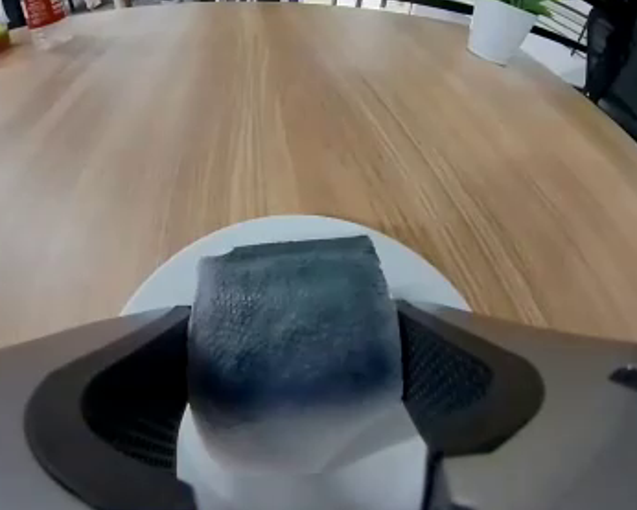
What distance is the small round white plate at (x=172, y=278) from the camera at?

approx. 11.2 cm

Give the depth of the point at (x=306, y=173) relative to the camera.

approx. 16.3 cm

Is the point at (x=433, y=175) nearer to the point the photo was taken from than the point at (x=516, y=308)? Reply YES or NO.

NO

which one is more distant the point at (x=295, y=23) or the point at (x=126, y=231)

the point at (x=295, y=23)

